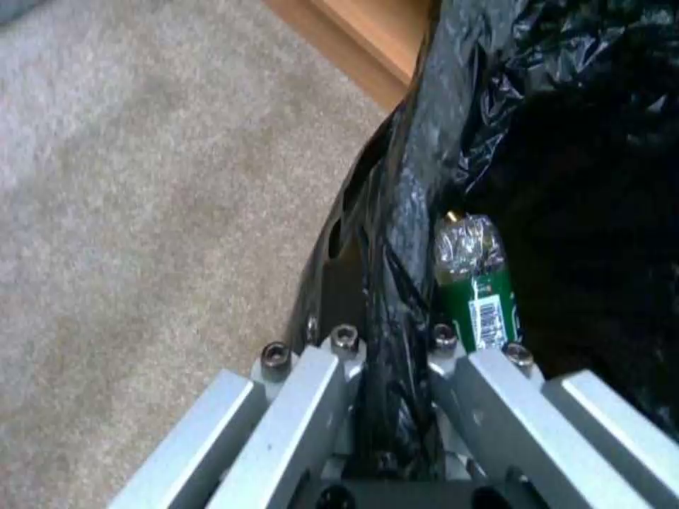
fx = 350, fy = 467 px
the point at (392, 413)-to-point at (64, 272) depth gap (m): 0.23
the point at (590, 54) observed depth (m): 0.15
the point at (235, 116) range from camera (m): 0.46
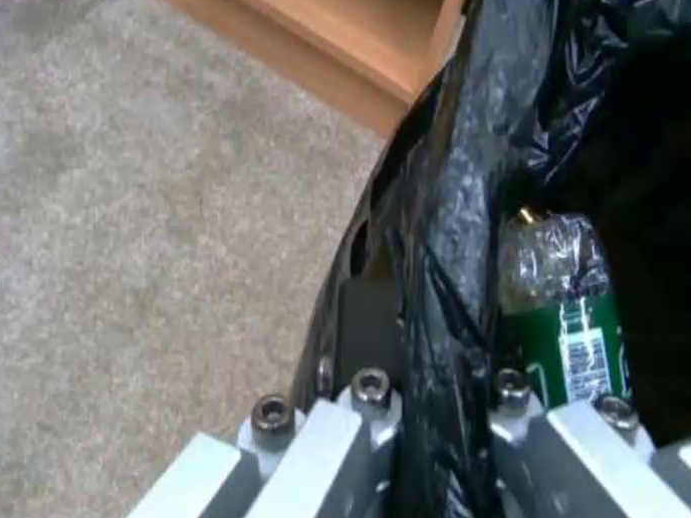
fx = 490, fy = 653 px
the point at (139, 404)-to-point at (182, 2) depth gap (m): 0.22
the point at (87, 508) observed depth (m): 0.33
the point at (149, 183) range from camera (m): 0.47
